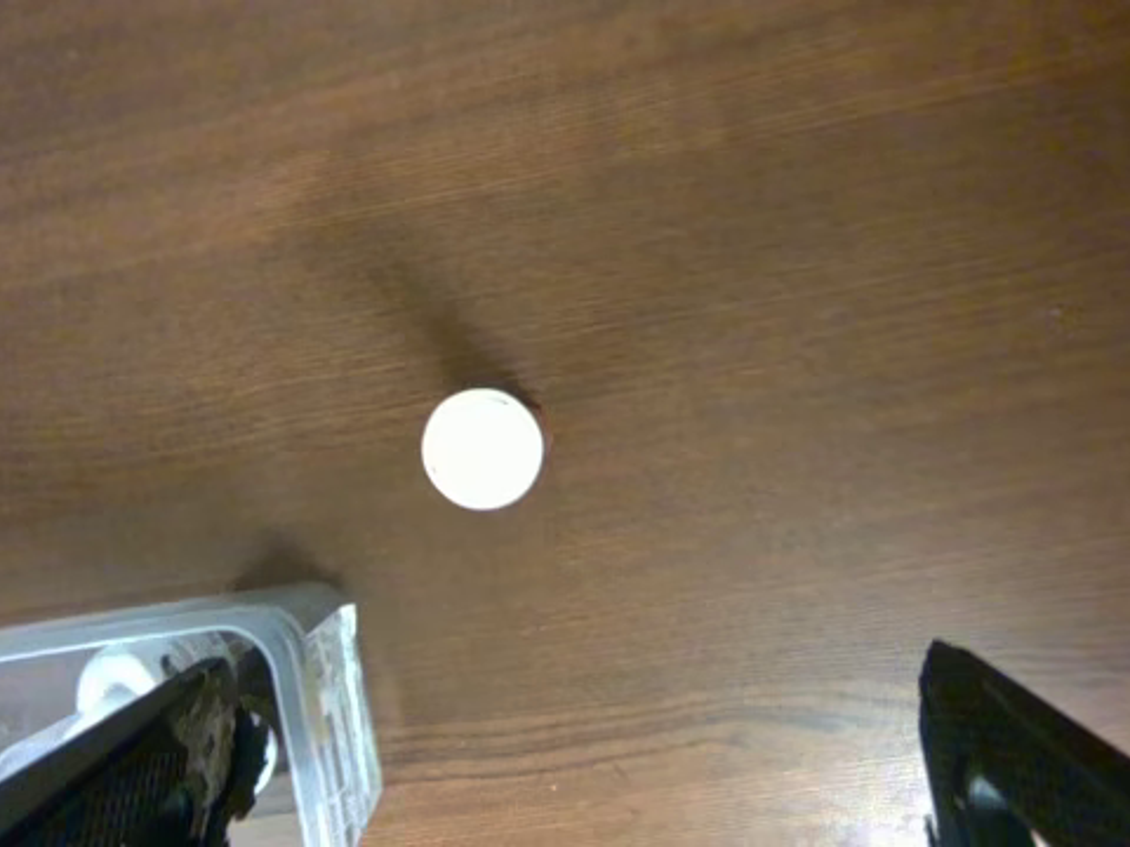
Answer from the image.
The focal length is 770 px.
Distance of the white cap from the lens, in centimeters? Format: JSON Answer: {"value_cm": 22.1}
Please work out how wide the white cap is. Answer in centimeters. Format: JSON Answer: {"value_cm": 3.5}
